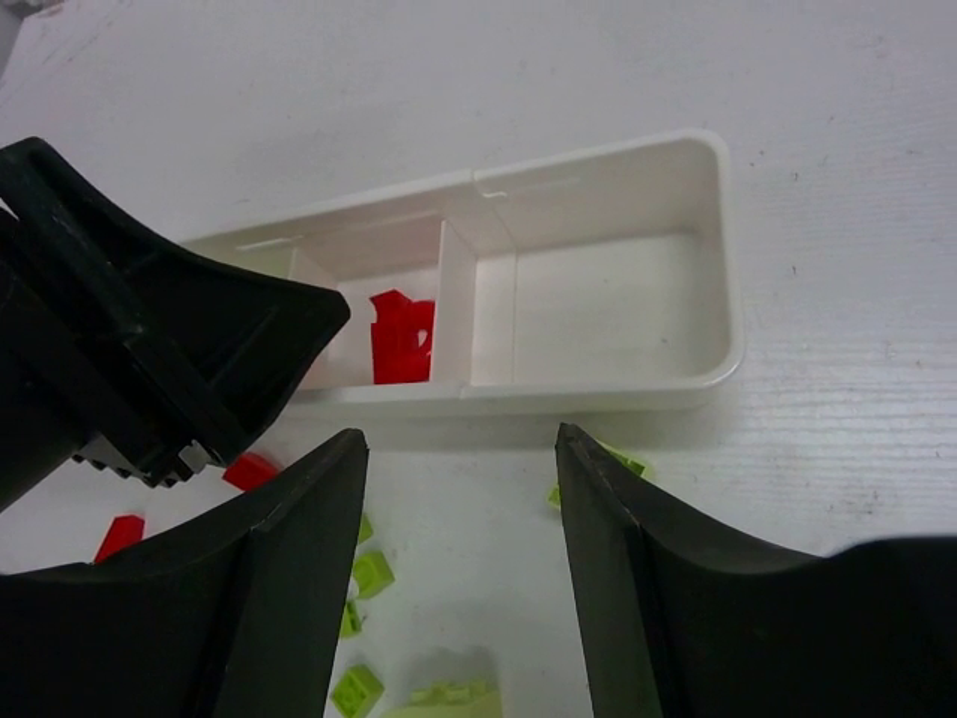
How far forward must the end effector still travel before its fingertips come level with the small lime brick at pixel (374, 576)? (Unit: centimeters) Looks like 1.7 cm.
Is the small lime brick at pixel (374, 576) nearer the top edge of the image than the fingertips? No.
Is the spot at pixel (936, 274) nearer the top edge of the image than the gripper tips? Yes.
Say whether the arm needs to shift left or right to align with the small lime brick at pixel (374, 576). Should be left.
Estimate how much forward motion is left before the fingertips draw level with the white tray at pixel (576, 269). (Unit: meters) The white tray at pixel (576, 269) is 0.133 m ahead.
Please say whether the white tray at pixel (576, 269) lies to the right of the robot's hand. yes
